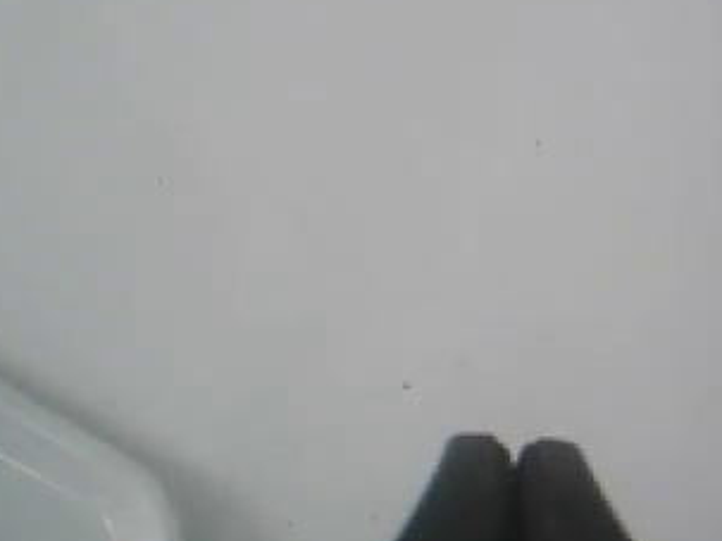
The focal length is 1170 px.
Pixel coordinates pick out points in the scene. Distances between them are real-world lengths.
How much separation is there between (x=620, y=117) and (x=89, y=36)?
0.179 m

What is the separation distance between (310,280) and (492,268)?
0.192 ft

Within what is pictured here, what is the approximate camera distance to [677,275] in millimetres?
387

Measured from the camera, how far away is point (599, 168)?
39.6cm

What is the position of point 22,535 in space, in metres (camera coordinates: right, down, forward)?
(-0.091, 0.072, 0.342)

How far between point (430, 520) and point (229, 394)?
0.267m

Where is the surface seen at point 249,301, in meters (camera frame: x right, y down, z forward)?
(-0.034, 0.009, 0.370)

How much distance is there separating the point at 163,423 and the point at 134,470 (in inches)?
0.69

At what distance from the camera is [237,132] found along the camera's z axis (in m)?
0.386

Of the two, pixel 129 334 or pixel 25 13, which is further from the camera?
pixel 25 13

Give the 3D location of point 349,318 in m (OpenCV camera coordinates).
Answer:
(-0.004, 0.015, 0.371)

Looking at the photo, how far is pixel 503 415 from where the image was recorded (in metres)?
0.367

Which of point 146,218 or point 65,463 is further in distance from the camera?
point 146,218

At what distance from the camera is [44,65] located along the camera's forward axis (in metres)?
0.386

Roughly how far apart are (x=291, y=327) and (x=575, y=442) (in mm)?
96

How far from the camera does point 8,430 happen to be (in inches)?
13.66

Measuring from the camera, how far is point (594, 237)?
389mm

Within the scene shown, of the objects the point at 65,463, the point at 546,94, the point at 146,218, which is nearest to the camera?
the point at 65,463

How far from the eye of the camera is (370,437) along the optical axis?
14.21 inches

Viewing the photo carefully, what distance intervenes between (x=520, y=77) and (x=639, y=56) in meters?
0.046

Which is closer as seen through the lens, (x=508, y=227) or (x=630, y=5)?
(x=508, y=227)

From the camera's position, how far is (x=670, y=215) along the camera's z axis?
0.394 metres

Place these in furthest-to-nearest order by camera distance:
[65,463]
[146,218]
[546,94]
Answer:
[546,94], [146,218], [65,463]
